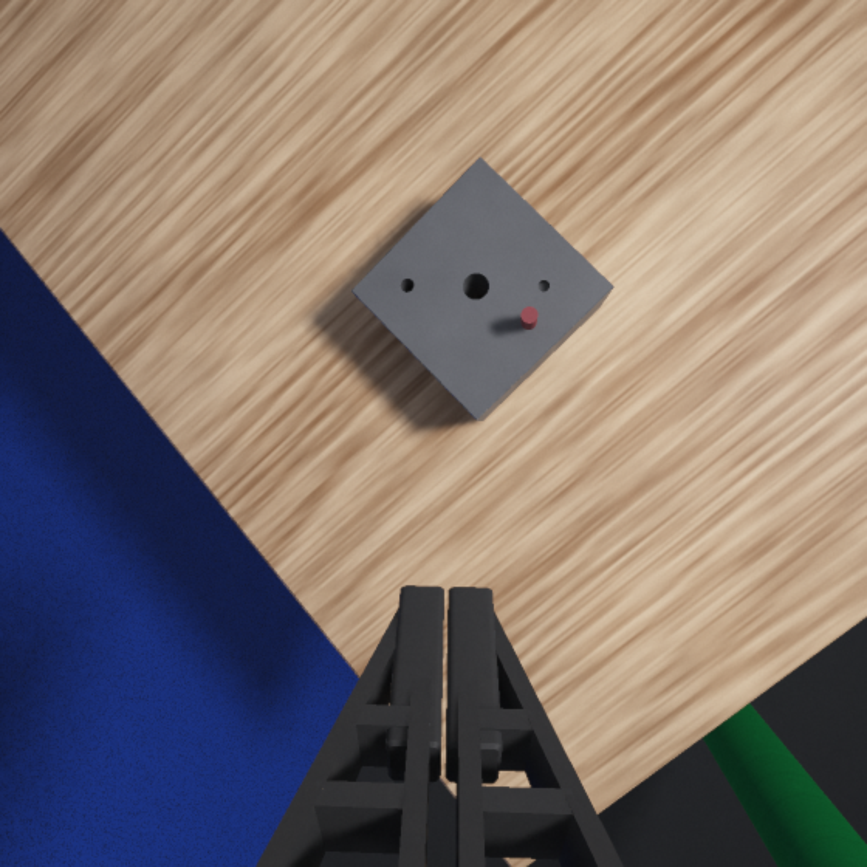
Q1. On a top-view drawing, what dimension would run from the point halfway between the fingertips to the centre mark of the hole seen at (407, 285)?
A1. 9.3 centimetres.

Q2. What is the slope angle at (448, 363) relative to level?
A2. 0 deg.

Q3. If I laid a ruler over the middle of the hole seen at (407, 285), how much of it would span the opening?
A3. 0.6 centimetres.

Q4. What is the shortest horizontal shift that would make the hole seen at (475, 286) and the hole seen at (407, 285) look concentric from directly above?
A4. 2.8 centimetres.

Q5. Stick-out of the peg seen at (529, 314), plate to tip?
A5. 1.6 centimetres.

